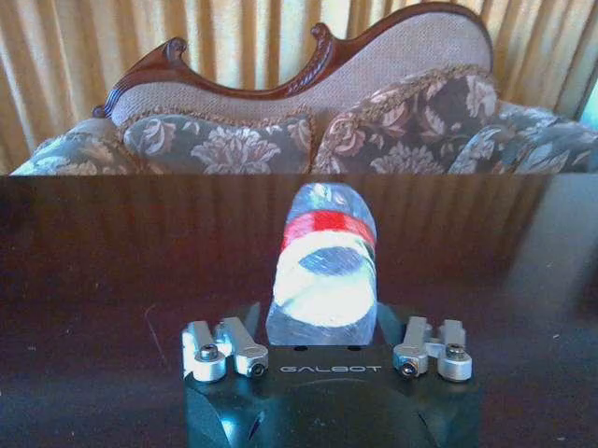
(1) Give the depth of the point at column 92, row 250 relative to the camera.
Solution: 31.0 centimetres.
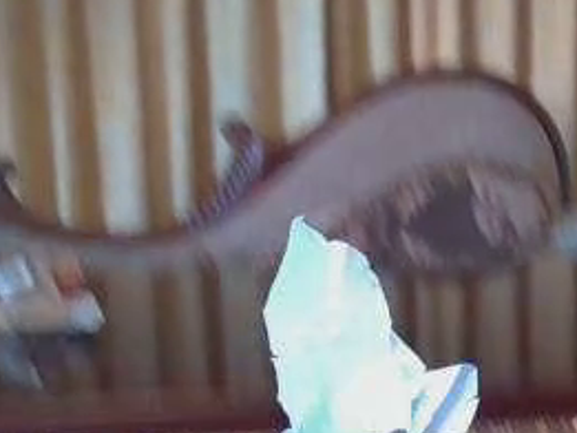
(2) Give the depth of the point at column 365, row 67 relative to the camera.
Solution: 263.2 centimetres.
